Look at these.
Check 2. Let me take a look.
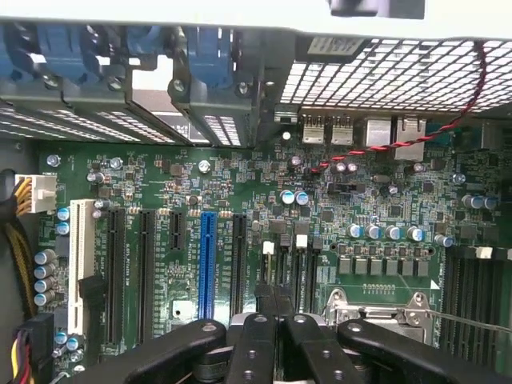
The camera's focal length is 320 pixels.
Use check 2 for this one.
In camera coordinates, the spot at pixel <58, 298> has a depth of 21.3 centimetres.
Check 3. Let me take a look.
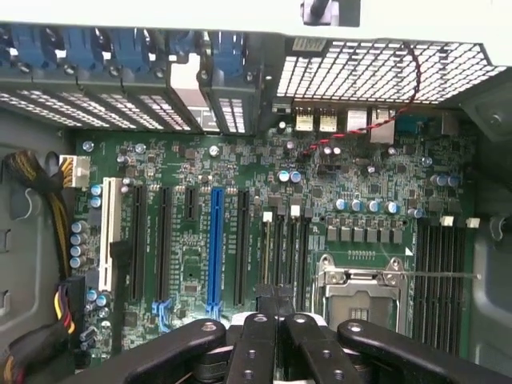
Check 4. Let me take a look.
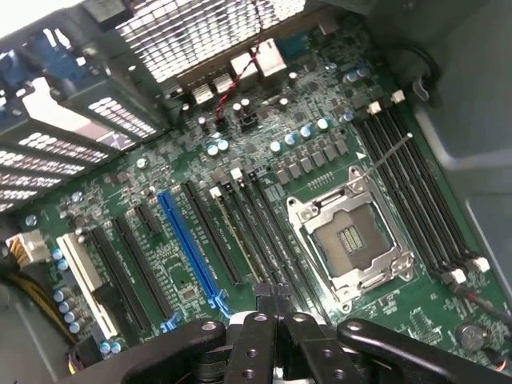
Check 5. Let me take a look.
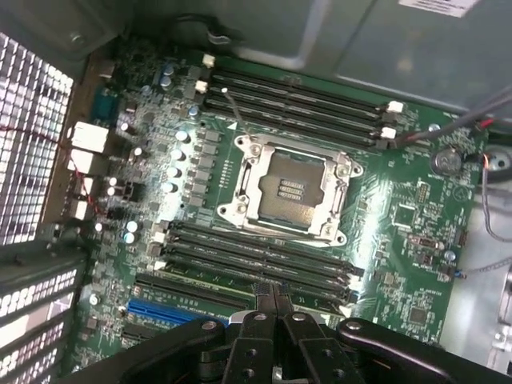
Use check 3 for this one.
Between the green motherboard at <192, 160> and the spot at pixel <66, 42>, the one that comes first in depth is the spot at pixel <66, 42>.
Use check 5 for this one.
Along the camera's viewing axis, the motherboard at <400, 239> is 24.8 centimetres out.
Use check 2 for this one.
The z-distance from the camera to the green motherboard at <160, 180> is 21.0 centimetres.
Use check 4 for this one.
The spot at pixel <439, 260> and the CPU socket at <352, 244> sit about 7.0 centimetres from each other.
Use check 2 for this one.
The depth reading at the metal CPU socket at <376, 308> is 21.0 centimetres.
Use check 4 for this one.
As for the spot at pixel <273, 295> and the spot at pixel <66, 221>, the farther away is the spot at pixel <66, 221>.
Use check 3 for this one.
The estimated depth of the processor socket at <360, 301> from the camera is 25.0 centimetres.
